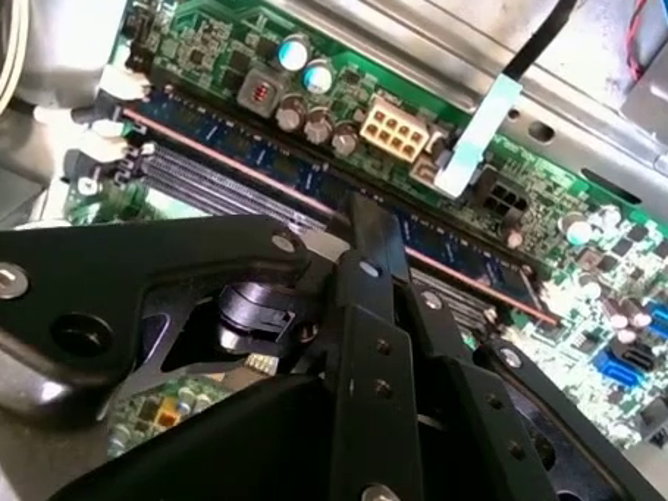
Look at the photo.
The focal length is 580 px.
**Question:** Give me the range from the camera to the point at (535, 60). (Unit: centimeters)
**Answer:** 16.5 cm from the camera.

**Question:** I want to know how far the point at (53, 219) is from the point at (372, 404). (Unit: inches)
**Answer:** Best guess: 6.6 in.

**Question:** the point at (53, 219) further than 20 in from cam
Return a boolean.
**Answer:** false

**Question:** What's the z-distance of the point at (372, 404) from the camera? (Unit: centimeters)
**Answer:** Depth: 7.7 cm.

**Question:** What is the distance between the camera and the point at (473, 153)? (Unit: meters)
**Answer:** It's 0.165 m away.

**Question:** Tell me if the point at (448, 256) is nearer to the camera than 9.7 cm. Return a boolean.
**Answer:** false

